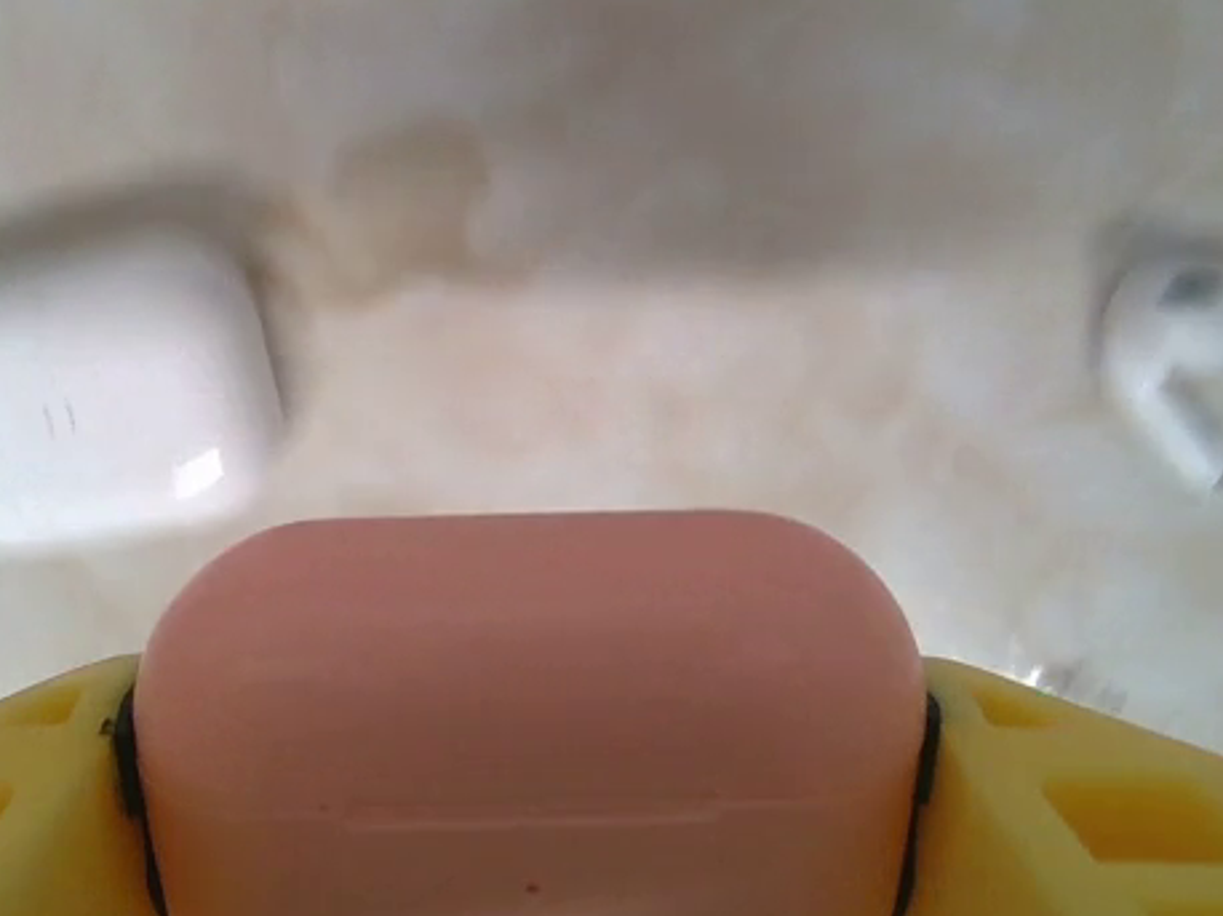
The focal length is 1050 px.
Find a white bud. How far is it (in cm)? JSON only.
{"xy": [1192, 343], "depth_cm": 14.1}
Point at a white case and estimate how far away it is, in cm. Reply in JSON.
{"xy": [84, 396], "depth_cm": 15.2}
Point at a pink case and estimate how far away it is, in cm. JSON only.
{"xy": [524, 743], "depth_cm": 6.9}
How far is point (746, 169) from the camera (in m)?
0.15
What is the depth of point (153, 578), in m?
0.18
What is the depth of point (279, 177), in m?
0.16
